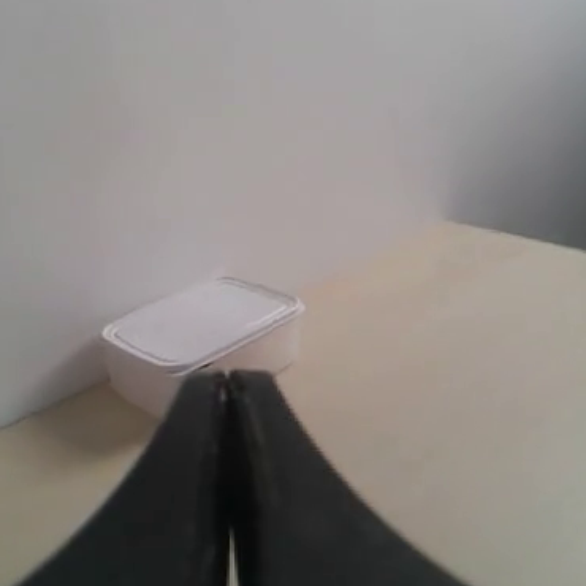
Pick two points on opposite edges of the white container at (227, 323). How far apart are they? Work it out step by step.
True span ~ 20.2 cm
Edge pixels: (110, 376), (303, 304)
Apparent span = sqrt((303 - 110)**2 + (376 - 304)**2) = 206 px
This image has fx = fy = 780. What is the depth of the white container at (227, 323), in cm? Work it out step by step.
Distance from the camera = focal length * true span / apparent span = 780 * 20.2 / 206 = 76.5 cm
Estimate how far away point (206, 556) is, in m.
0.071
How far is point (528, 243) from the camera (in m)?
1.022
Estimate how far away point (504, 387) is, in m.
0.713
